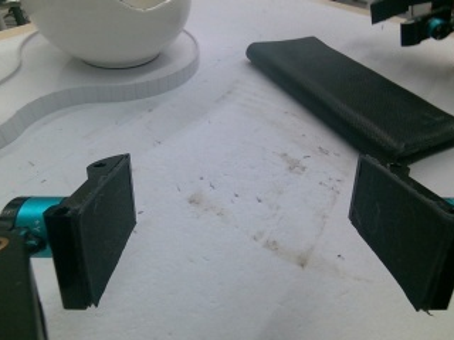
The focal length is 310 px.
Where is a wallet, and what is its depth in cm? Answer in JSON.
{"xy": [356, 95], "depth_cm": 25.3}
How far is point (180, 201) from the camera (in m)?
0.183
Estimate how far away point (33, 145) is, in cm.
20.8
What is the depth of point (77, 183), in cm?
18.6
